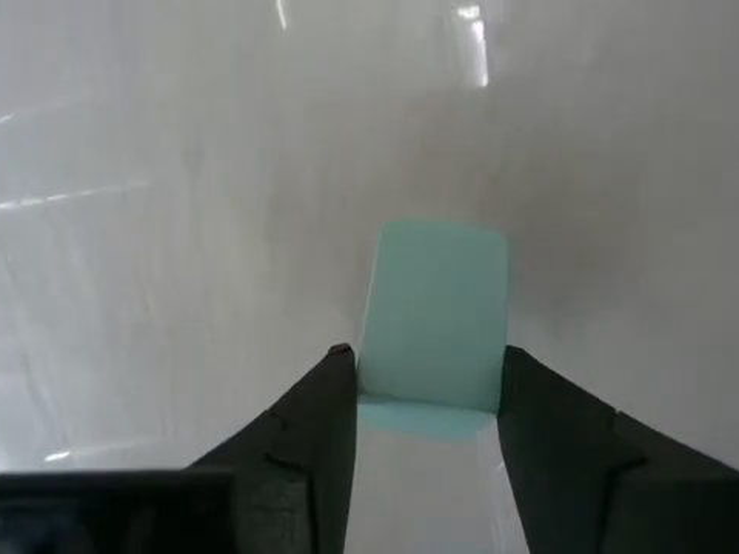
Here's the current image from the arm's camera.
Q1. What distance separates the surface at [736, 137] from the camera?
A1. 13.9 cm

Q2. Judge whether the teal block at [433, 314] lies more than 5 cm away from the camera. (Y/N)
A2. Y

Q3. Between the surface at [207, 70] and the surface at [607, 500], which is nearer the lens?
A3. the surface at [607, 500]

